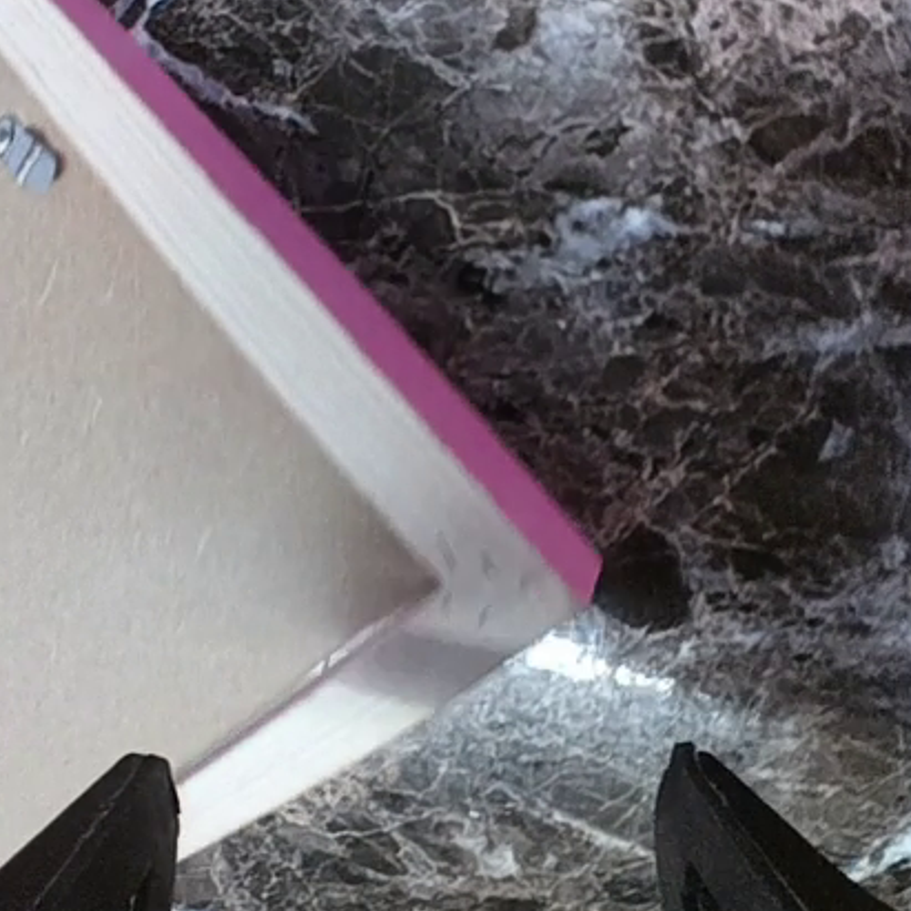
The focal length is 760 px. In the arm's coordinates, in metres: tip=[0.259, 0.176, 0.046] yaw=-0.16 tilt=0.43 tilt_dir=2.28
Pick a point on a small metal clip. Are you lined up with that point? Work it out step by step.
Small metal clip: at (18, 145)
Going straight down, the gripper lands at: (485, 677)
Error right in the picture ~ -0.095 m
Error up in the picture ~ 0.099 m
Picture right, in the arm's axes = (cos(yaw), sin(yaw)) = (cos(-0.16), sin(-0.16)) = (0.987, -0.159)
Picture up, in the arm's axes = (-sin(yaw), cos(yaw)) = (0.159, 0.987)
Move = error right * picture right + error up * picture up = -0.095 * (0.987, -0.159) + 0.099 * (0.159, 0.987) = (-0.078, 0.113) m
Target = tip + move = (0.259, 0.176) + (-0.078, 0.113) = (0.181, 0.289) m
Length of the move = sqrt((-0.078)**2 + 0.113**2) = 0.137 m
Lined up (within 0.02 m)? 0.137 >= 0.02, so no
